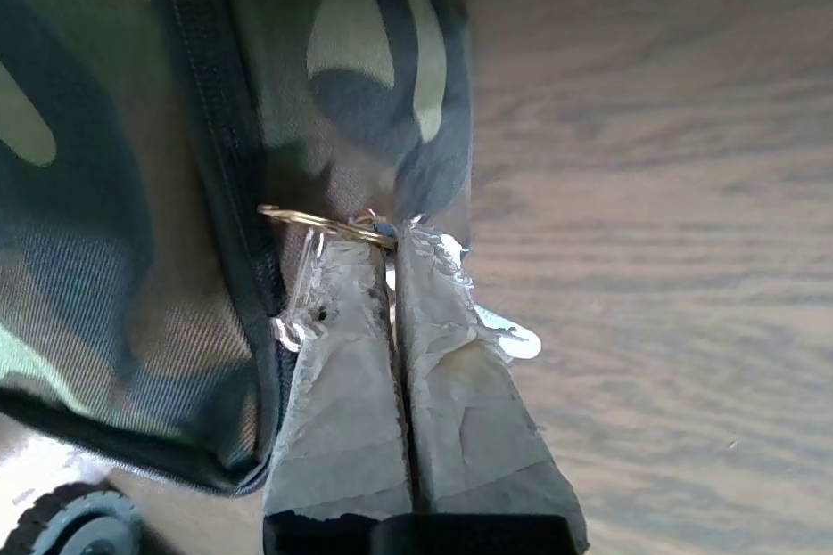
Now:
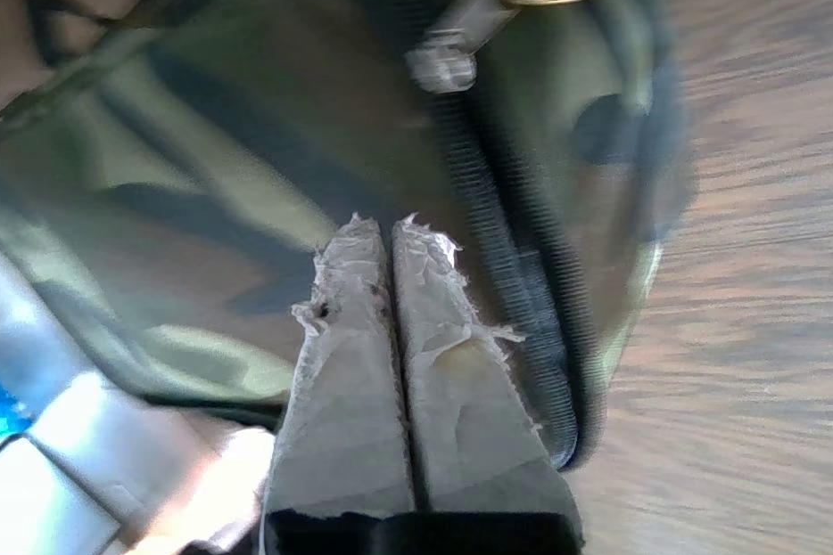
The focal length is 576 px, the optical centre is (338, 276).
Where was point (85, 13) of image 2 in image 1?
out of view
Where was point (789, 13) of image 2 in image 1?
[566, 108]
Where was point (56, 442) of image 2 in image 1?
out of view
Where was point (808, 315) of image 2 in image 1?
[542, 400]
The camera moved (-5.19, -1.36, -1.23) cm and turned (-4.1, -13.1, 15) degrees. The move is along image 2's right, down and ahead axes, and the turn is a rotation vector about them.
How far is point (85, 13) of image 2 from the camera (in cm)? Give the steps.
Same point in image 1: out of view, so can't triangulate
Estimated depth: about 44.9 cm
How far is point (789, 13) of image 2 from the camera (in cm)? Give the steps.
Same point in image 1: (566, 108)
Lens distortion: small
Corrected for the turn = (566, 108) rotated by (4.1, 13.1, -15) degrees = (676, -42)
Disparity in x = 676 - 789 = -113 px
Pixels from centre = 676 - 338 = 338 px
Depth = (focal length * move right - pixels from centre * move ahead) / disparity = (576 * (-5.19) - 338 * (-1.23)) / (-113) = (-2989.44 - (-415.74)) / (-113) = -2573.7 / (-113) = 22.8 cm
